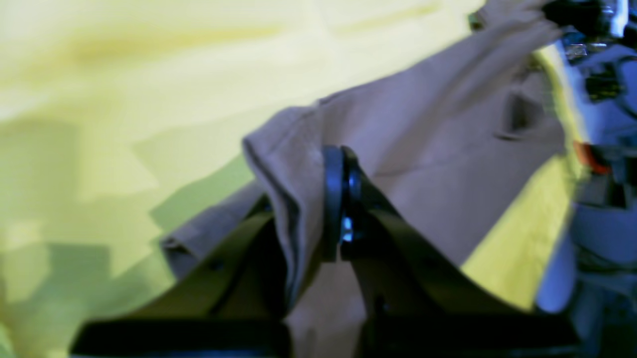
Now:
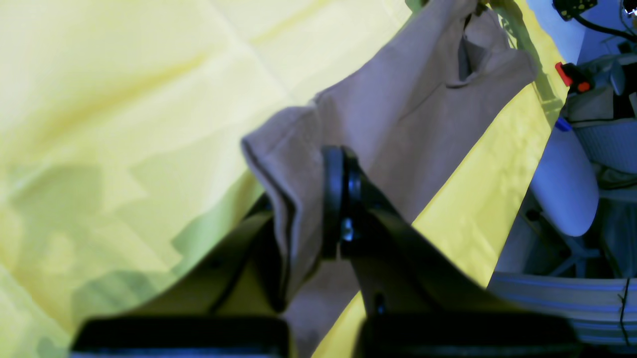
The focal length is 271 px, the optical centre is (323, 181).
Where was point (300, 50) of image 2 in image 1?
[368, 55]
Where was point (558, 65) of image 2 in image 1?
[576, 143]
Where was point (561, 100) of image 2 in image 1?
[576, 177]
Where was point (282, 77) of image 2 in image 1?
[346, 77]
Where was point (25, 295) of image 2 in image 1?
out of view
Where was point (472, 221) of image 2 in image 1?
[502, 285]
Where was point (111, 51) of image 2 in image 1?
out of view
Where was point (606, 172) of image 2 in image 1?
[586, 255]
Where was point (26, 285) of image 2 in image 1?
out of view
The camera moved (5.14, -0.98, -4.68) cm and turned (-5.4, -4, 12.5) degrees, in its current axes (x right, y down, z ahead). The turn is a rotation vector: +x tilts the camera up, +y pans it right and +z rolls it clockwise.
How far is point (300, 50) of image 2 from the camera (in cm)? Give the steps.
In image 1: (368, 55)
Lens distortion: small
With the camera's turn undone = (368, 55) rotated by (5.4, 4, -12.5) degrees = (357, 11)
Parallax in x = 357 - 300 = 57 px
Pixels from centre = 357 - 323 = 34 px
Depth = (focal length * move right - pixels from centre * move ahead) / parallax = (271 * 5.14 - 34 * (-4.68)) / 57 = (1392.94 - (-159.12)) / 57 = 1552.06 / 57 = 27.2 cm
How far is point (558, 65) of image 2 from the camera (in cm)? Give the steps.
In image 1: (576, 143)
Lens distortion: small
With the camera's turn undone = (576, 143) rotated by (5.4, 4, -12.5) degrees = (603, 51)
Parallax in x = 603 - 558 = 45 px
Pixels from centre = 603 - 323 = 280 px
Depth = (focal length * move right - pixels from centre * move ahead) / parallax = (271 * 5.14 - 280 * (-4.68)) / 45 = (1392.94 - (-1310.4)) / 45 = 2703.34 / 45 = 60.1 cm
